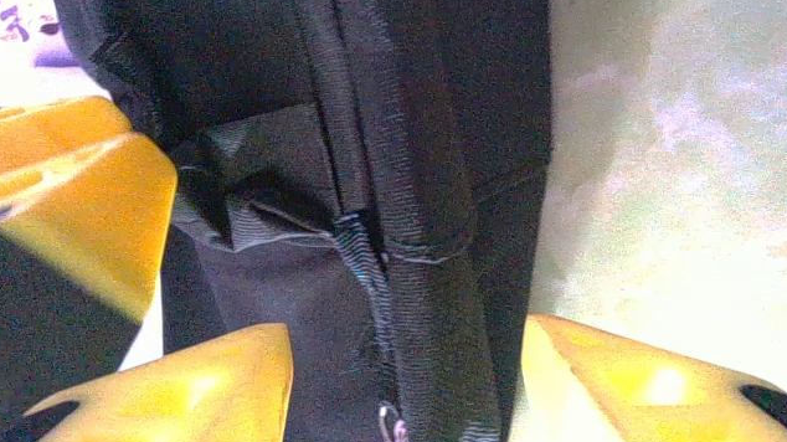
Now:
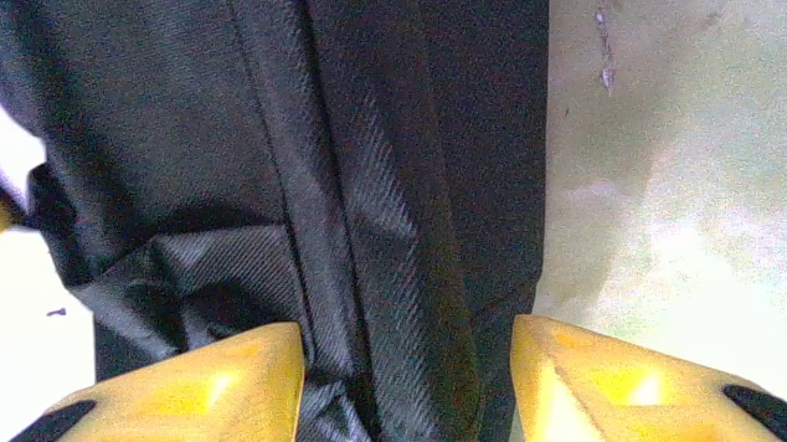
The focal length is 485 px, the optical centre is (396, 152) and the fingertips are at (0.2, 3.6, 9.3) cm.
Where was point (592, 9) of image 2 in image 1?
out of view
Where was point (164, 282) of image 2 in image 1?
[209, 169]
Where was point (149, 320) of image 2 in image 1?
[196, 204]
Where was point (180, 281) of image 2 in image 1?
[221, 167]
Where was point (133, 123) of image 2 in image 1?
[179, 26]
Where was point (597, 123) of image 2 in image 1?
[599, 8]
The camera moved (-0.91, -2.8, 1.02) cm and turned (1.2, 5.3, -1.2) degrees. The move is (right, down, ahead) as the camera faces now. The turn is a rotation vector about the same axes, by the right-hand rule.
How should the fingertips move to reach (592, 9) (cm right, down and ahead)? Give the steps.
Same point in image 1: out of view, so can't triangulate
Depth ≈ 12.4 cm
Right of the camera = (x - centre x) × depth / focal length = (592 - 396) × 12.4 / 485 = 5.0 cm
Down from the camera = (y - centre y) × depth / focal length = (9 - 152) × 12.4 / 485 = -3.7 cm
From the fingertips = (right, down, depth) - fingertips = (5.0, -3.7, 12.4) - (0.2, 3.6, 9.3) = (4.8, -7.3, 3.1) cm
If I closed now, would that point be between the fingertips? no
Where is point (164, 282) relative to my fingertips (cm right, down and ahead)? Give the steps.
Same point in image 1: (209, 169)
Lens distortion: small
With the camera's turn undone = (209, 169) rotated by (-1.2, -5.3, 1.2) degrees = (155, 176)
Parallax in y = 176 - 282 = -106 px
Pixels from centre = 176 - 152 = 24 px
Depth = (focal length × move down - pixels from centre × move ahead) / parallax = (485 × (-2.8) - 24 × 1.02) / (-106) = (-1358 - 24.48) / (-106) = -1382.48 / (-106) = 13.0 cm
Right of the camera = (x - centre x) × depth / focal length = (164 - 396) × 13.0 / 485 = -6.2 cm
Down from the camera = (y - centre y) × depth / focal length = (282 - 152) × 13.0 / 485 = 3.5 cm
From the fingertips = (right, down, depth) - fingertips = (-6.2, 3.5, 13.0) - (0.2, 3.6, 9.3) = (-6.4, -0.1, 3.7) cm
If I closed now, would that point be between the fingertips? no
